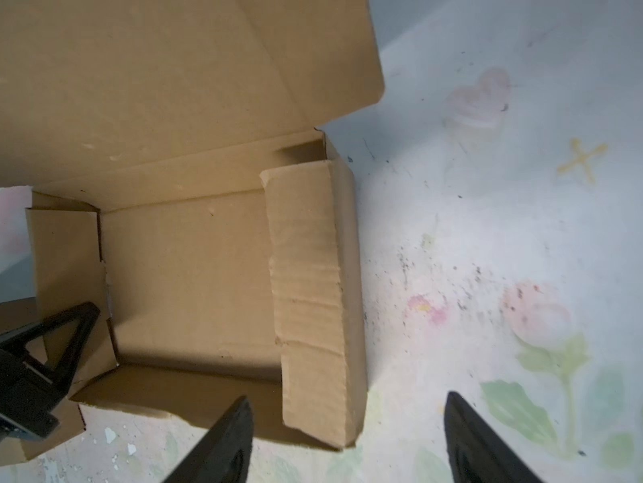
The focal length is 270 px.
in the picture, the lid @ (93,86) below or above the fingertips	Above.
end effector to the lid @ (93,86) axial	7.0 cm.
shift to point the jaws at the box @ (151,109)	8.9 cm left, 8.6 cm up.
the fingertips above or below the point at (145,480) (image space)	Above.
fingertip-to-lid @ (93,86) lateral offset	10.3 cm left.
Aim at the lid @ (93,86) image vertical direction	Up.
